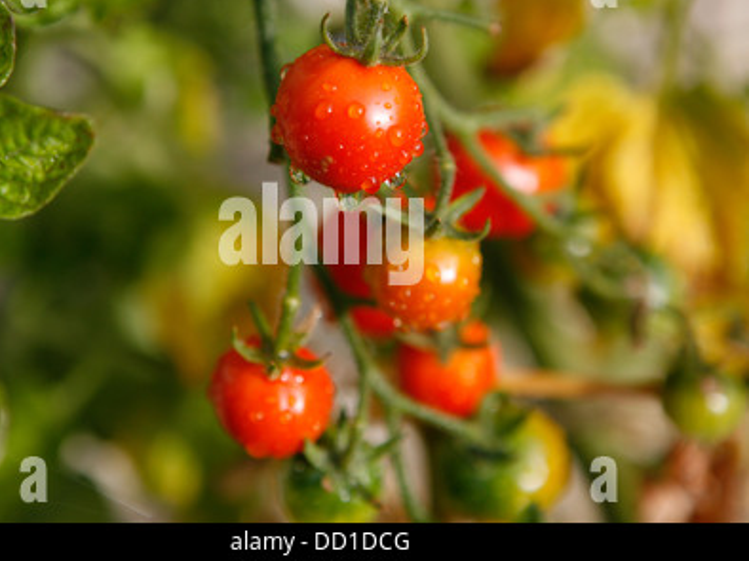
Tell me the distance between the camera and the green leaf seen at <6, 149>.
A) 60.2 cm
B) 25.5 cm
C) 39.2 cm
B)
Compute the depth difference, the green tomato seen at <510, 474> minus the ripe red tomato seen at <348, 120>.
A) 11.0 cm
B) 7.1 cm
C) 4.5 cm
B)
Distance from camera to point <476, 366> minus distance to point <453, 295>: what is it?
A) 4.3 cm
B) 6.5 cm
A)
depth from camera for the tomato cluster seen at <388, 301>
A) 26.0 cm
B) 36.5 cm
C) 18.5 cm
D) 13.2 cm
A)
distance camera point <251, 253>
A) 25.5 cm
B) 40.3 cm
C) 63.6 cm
B)
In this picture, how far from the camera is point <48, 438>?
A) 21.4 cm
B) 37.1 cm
B)
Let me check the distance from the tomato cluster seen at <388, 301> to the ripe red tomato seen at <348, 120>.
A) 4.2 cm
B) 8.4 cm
A)
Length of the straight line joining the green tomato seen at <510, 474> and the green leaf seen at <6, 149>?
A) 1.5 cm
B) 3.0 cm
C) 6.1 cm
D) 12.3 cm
D)
